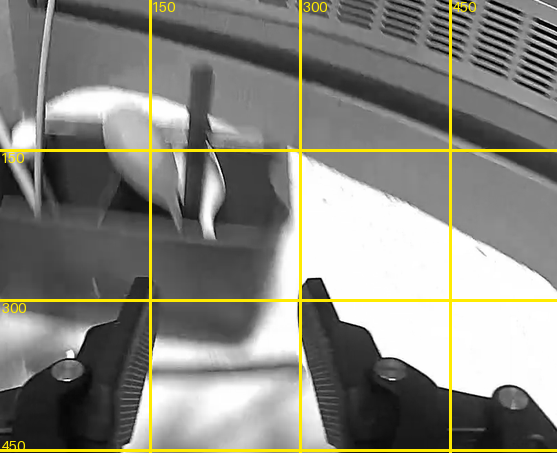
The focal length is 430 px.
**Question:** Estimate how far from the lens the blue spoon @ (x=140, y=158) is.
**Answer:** approximately 22.8 cm

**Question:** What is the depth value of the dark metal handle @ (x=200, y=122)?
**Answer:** approximately 23.0 cm

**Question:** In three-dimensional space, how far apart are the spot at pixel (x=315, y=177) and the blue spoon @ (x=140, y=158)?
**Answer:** approximately 19.4 cm

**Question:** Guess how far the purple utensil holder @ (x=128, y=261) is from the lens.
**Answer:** approximately 21.1 cm

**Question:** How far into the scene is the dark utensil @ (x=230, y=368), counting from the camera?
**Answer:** approximately 25.1 cm

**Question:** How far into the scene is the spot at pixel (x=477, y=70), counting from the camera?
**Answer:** approximately 28.7 cm

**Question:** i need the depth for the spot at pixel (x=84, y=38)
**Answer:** approximately 46.2 cm

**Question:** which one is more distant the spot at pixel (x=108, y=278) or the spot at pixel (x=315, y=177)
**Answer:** the spot at pixel (x=315, y=177)

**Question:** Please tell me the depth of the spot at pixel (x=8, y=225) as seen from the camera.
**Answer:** approximately 19.4 cm

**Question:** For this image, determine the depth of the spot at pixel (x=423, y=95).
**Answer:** approximately 32.6 cm

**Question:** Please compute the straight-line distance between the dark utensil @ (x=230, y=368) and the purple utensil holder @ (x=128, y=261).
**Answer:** approximately 9.4 cm

